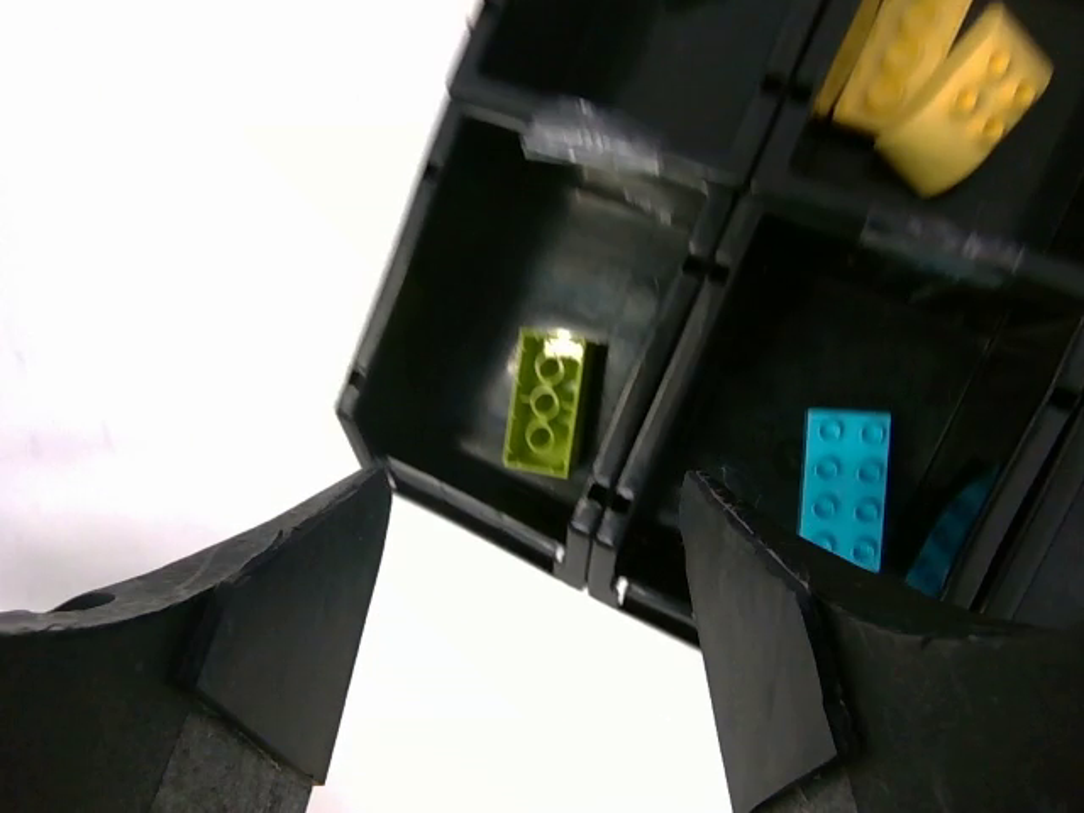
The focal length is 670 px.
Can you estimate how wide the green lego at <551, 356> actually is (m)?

0.031 meters

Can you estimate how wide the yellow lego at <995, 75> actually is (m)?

0.035 meters

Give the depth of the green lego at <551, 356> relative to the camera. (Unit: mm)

305 millimeters

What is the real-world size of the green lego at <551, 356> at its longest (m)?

0.067 meters

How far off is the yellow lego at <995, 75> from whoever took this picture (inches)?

9.8 inches

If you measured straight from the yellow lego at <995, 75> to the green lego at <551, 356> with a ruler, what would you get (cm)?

20.4 centimeters

